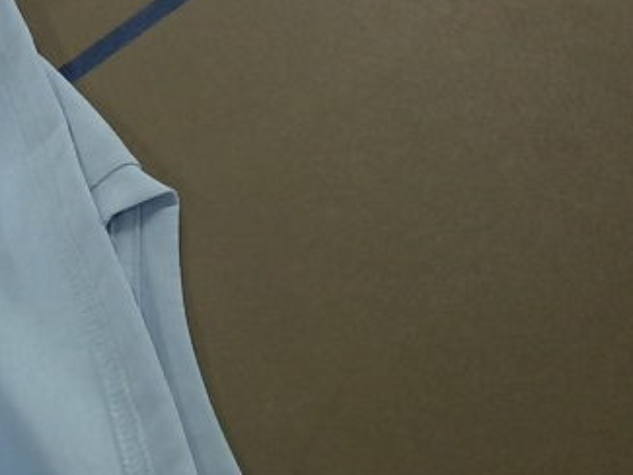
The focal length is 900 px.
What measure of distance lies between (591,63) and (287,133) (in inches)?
3.57

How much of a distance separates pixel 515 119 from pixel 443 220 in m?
0.036

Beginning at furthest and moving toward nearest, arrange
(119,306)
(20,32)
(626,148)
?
(20,32)
(119,306)
(626,148)

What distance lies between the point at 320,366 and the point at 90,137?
0.409 feet

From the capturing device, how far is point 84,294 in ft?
0.954

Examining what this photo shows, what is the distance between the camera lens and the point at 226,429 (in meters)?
0.257

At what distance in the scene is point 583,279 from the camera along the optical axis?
0.241 m

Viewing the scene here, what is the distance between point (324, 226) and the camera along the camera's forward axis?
27.2 centimetres

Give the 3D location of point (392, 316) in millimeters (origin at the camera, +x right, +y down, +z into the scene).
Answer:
(21, 22, 254)

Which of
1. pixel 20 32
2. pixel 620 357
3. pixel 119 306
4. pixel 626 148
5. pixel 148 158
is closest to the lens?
pixel 620 357

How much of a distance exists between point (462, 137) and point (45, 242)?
0.144 metres

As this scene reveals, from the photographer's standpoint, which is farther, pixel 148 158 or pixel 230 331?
pixel 148 158

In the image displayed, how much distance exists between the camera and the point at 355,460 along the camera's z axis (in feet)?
0.793

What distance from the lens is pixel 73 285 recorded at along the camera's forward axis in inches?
11.57

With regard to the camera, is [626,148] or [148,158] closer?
[626,148]

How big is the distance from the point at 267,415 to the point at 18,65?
17.8 cm

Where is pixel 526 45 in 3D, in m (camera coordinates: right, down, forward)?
(0.061, -0.056, 0.273)

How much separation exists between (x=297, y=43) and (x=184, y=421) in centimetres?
12.9

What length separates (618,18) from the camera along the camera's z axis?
0.267 metres

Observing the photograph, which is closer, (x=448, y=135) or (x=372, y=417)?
(x=372, y=417)

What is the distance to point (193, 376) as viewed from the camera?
268 millimetres

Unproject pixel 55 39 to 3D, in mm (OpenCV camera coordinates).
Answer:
(-101, -77, 344)

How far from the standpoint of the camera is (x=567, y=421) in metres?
0.229
